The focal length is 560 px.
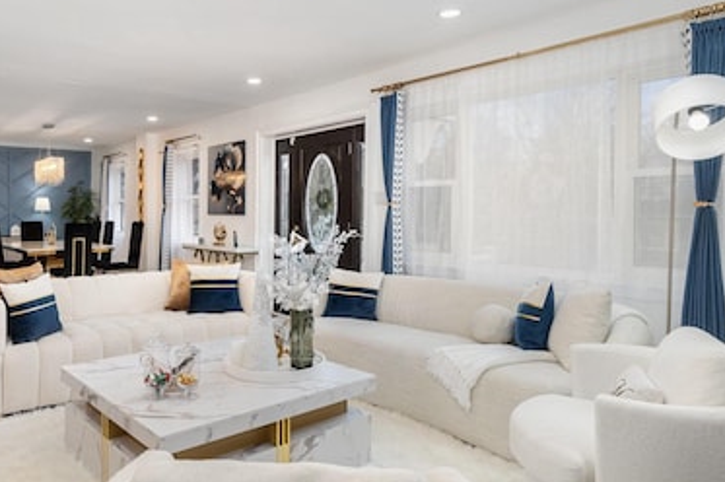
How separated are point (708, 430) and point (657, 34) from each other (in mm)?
2521

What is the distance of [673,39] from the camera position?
3.45 metres

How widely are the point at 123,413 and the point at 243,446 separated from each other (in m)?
0.56

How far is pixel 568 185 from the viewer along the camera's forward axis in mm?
3838

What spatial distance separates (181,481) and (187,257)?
724cm

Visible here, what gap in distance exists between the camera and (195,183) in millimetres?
7689

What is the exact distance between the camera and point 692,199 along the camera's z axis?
3.41 m

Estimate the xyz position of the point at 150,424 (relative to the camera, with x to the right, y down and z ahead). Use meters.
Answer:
(-0.81, 0.70, 2.05)

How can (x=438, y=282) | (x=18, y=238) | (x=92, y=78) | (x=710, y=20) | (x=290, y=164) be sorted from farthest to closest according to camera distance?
(x=18, y=238)
(x=290, y=164)
(x=92, y=78)
(x=438, y=282)
(x=710, y=20)

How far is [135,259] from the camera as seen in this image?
8.22 metres

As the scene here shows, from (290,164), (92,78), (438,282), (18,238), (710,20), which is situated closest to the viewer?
(710,20)

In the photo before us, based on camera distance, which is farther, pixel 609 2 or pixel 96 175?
pixel 96 175

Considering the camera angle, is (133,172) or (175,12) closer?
(175,12)

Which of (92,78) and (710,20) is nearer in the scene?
(710,20)

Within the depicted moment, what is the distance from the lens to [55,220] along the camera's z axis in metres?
9.85

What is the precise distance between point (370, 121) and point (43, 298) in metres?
3.15

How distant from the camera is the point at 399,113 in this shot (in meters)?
4.84

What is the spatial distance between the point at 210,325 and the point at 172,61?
226 centimetres

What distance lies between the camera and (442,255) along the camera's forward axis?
4.58m

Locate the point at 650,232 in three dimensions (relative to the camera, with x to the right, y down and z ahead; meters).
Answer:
(1.67, -0.06, 3.55)

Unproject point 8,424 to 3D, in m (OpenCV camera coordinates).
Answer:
(-2.05, 1.06, 3.01)

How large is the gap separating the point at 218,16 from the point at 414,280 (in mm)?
2379

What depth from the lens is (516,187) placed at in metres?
4.09
